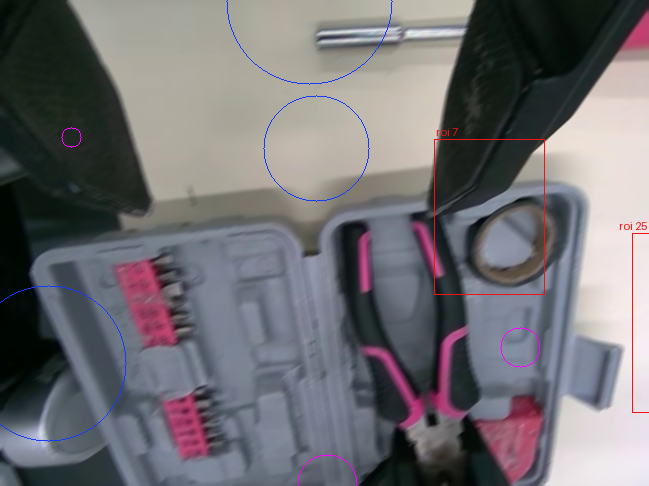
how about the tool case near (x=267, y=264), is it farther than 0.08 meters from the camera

Yes.

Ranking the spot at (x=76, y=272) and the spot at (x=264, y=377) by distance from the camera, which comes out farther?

The spot at (x=264, y=377).

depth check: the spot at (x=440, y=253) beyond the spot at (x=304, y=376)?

No.

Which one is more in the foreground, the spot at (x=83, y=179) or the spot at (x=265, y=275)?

The spot at (x=83, y=179).

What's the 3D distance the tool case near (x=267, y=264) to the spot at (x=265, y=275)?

0.006 meters.

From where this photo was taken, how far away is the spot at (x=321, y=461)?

0.229 meters.

